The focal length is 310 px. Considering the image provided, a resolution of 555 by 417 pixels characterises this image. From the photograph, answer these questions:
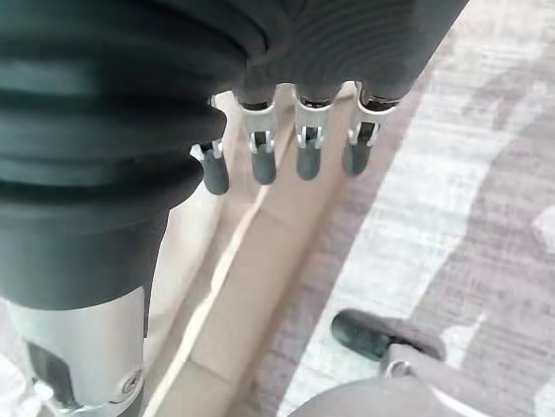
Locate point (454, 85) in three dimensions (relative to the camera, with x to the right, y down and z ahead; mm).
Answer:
(394, -271, 717)

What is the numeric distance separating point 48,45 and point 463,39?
3.004 ft

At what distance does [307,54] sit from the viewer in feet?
0.292

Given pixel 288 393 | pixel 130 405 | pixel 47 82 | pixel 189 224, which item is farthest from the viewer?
pixel 288 393

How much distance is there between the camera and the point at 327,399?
0.575 feet

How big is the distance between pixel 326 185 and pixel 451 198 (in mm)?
341

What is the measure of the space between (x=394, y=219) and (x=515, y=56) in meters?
0.449

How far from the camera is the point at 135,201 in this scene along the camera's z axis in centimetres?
6.0

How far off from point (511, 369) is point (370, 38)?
2.216ft

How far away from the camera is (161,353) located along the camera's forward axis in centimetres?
35.5

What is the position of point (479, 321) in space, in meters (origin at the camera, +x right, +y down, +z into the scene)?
(0.374, 0.210, 0.559)

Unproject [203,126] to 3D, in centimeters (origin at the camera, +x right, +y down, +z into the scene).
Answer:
(-1.6, -1.8, 7.0)

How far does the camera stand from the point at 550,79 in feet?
2.194

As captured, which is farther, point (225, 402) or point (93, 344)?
point (225, 402)

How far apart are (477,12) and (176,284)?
899 millimetres

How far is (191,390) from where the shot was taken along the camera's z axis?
1.253ft

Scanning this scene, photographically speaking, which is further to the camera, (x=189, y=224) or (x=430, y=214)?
(x=430, y=214)

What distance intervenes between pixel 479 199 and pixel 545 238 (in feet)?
0.434

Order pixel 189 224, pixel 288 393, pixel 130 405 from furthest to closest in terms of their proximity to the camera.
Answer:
1. pixel 288 393
2. pixel 189 224
3. pixel 130 405

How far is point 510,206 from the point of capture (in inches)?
24.04

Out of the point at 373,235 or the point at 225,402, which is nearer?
the point at 225,402

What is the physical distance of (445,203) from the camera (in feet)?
2.100

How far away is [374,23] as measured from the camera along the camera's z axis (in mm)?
78
